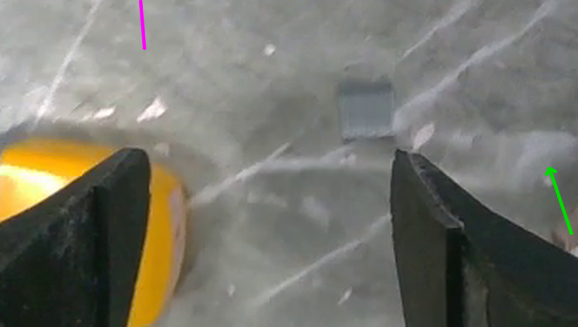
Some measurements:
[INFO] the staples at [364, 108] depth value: 0.179 m
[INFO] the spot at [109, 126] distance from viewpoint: 0.187 m
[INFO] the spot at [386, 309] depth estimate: 0.190 m
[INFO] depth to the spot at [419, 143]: 0.179 m
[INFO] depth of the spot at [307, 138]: 0.182 m
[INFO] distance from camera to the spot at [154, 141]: 0.187 m
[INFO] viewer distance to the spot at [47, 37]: 0.184 m
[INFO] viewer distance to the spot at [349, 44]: 0.176 m
